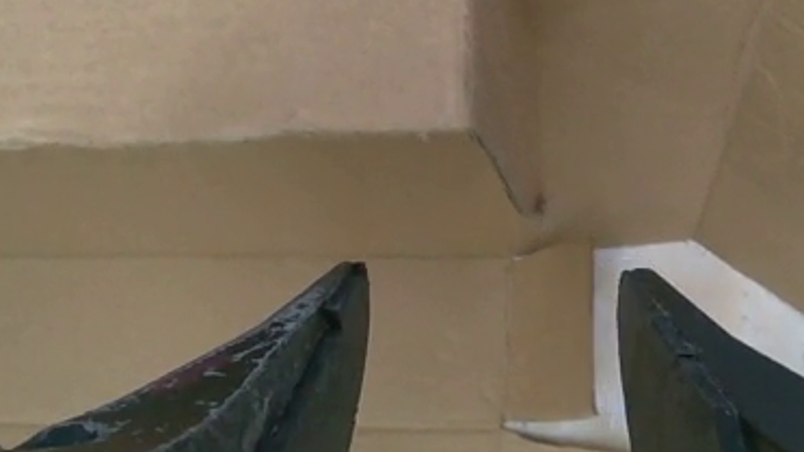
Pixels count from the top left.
Sideways adjustment for the paper box at column 139, row 85 in m? Digits only. Use signs: + is right.
-0.052
how far is the paper box at column 139, row 85 in front of gripper along the direction its pointing
[m] Digits only.
0.014
